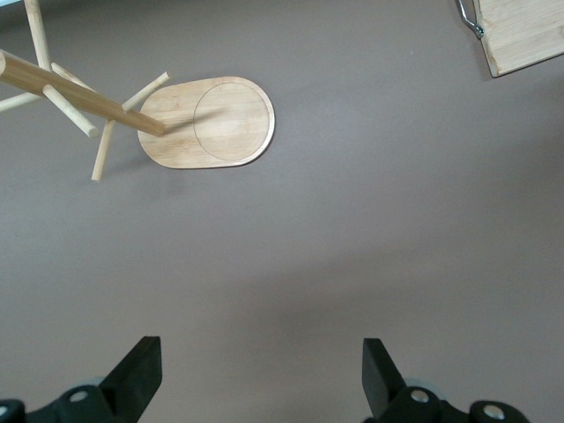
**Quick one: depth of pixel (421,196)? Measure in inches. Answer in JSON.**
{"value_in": 20.4}

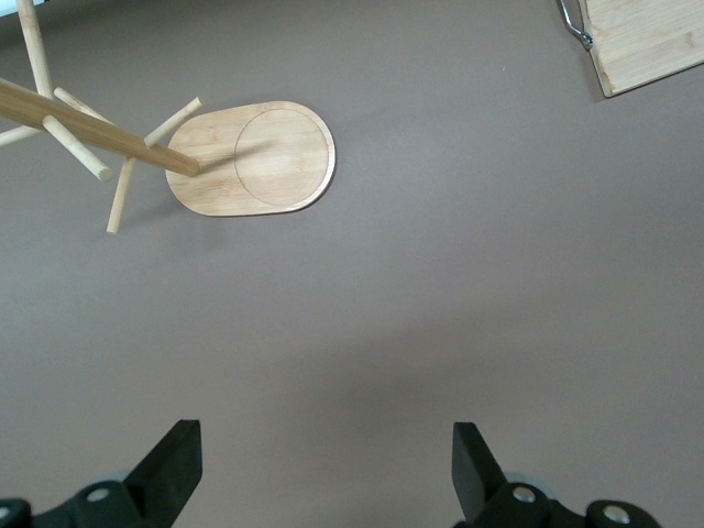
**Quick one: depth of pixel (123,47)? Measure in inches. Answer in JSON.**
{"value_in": 21.2}

